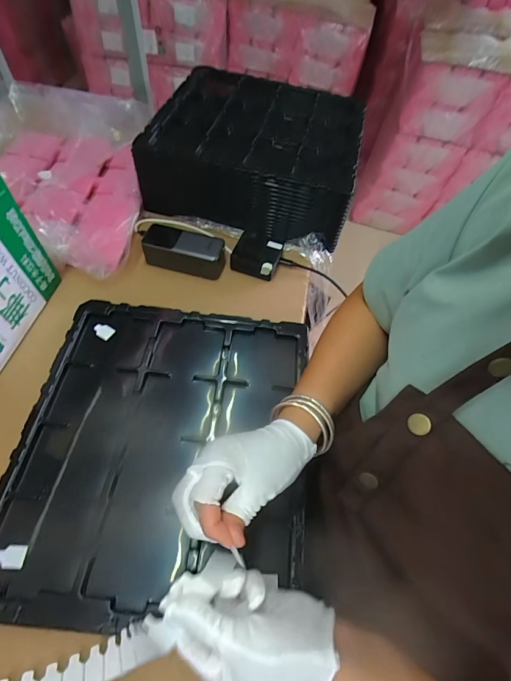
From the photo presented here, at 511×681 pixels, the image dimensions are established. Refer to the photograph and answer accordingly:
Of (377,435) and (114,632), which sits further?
(114,632)

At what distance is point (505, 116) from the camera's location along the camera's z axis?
1.345 meters

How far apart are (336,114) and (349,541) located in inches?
29.99

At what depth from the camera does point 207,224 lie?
652mm

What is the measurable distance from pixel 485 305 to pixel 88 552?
42.4cm

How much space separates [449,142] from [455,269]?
1.617 meters

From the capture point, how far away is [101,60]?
154.2 cm

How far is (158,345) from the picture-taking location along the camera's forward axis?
0.484m

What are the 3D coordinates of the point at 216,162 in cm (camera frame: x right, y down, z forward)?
(-6.4, -29.5, 57.7)

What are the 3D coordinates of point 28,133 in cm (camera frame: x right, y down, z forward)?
(-43.7, -39.8, 67.2)

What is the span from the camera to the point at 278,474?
0.290 metres

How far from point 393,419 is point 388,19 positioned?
2.330m

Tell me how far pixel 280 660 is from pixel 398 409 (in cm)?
19.5

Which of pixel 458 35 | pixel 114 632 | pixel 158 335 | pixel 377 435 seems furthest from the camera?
pixel 458 35

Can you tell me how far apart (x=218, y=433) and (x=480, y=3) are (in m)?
2.232

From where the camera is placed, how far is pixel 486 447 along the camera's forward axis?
0.238 meters

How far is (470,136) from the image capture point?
1432 millimetres

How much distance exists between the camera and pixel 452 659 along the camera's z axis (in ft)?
0.689

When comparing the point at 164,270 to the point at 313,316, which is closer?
the point at 164,270

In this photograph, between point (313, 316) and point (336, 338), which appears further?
point (313, 316)

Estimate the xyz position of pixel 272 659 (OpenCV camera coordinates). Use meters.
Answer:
(0.011, 0.218, 0.237)

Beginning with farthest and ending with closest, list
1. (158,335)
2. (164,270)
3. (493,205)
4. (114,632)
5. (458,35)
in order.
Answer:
(458,35) > (164,270) > (158,335) > (114,632) > (493,205)

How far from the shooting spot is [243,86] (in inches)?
28.31
